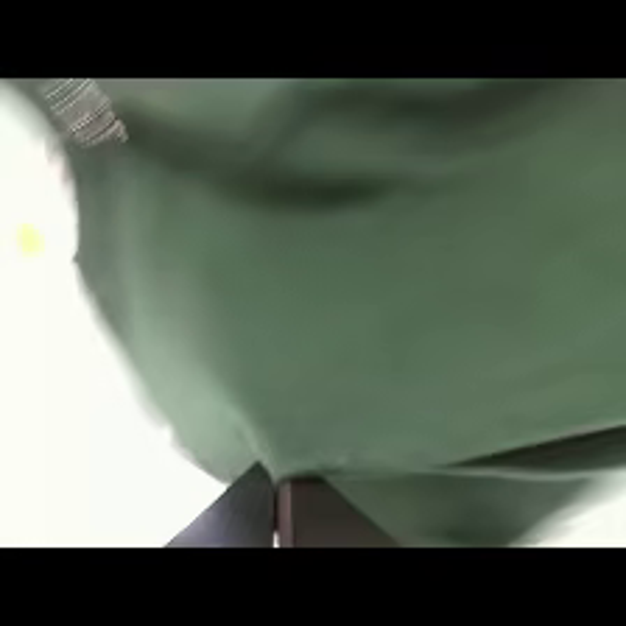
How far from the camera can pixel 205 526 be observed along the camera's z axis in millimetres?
140

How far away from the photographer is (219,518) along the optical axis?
0.481 feet
